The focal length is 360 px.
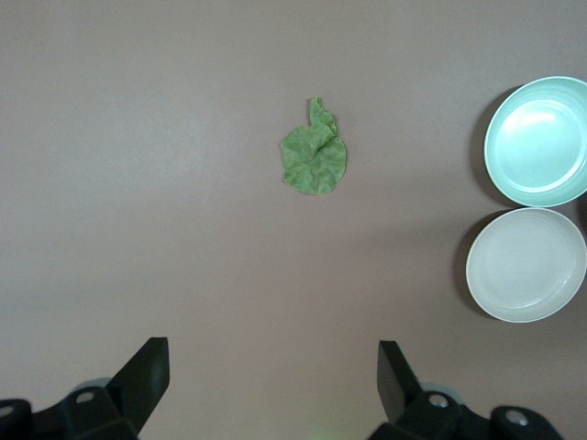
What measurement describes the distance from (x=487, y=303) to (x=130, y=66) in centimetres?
70.0

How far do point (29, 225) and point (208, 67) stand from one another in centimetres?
40.4

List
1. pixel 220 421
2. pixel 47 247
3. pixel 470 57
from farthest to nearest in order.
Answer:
pixel 220 421
pixel 47 247
pixel 470 57

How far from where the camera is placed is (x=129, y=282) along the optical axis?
61.7 centimetres

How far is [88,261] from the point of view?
61.1cm

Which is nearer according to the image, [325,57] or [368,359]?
[325,57]

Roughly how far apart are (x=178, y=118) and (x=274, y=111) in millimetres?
155

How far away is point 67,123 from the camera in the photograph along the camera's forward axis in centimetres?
56.8

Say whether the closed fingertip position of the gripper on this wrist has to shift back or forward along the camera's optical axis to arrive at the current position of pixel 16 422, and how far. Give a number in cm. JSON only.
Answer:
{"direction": "back", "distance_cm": 7.0}

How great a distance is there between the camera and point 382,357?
0.468 ft

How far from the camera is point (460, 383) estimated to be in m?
0.65

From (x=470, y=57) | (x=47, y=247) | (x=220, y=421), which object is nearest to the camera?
(x=470, y=57)

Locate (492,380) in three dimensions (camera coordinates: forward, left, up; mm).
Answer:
(645, -360, -288)

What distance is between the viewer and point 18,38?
0.55 metres

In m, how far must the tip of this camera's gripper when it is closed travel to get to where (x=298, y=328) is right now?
0.48

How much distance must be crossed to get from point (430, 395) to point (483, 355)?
633mm

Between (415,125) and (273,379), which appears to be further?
(273,379)

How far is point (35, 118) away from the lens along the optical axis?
1.862ft

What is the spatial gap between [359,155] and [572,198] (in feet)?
1.12

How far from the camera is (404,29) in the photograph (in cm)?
54.0

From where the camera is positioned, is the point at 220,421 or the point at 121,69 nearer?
the point at 121,69

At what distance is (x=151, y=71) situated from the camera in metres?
0.55

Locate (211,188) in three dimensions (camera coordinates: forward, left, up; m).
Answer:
(0.587, 0.140, 0.059)

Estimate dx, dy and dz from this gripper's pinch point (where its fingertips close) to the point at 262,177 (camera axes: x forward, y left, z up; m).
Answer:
(0.419, 0.045, 0.139)

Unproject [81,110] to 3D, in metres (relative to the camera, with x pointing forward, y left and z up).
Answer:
(0.565, 0.345, 0.182)

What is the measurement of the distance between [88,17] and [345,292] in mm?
599

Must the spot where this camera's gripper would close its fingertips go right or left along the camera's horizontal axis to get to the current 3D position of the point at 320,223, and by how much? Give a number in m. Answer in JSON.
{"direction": "right", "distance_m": 0.051}
